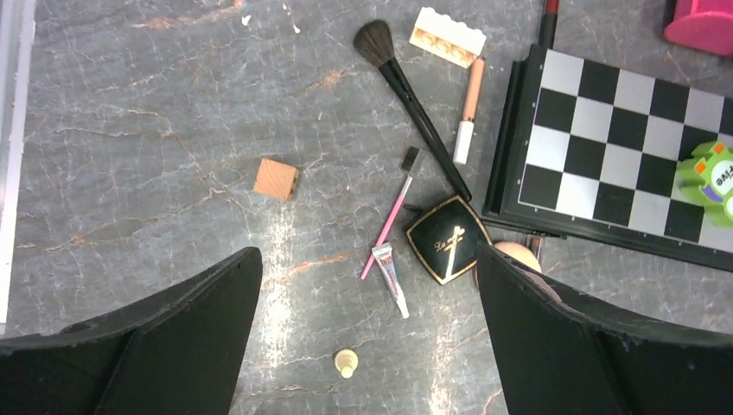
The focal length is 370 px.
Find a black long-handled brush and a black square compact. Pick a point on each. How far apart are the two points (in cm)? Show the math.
Black long-handled brush: at (372, 39), depth ~ 34.0 cm
Black square compact: at (446, 233), depth ~ 33.5 cm
Difference across the image ~ 18.9 cm
Depth difference = 34.0 - 33.5 = 0.5 cm
Total distance = sqrt(difference across the image**2 + depth difference**2) = sqrt(18.9**2 + 0.5**2) = 18.9 cm
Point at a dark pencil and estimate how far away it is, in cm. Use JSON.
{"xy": [548, 25], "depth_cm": 36.4}
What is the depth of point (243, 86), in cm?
34.6
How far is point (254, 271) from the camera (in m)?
0.138
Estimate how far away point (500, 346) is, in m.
0.120
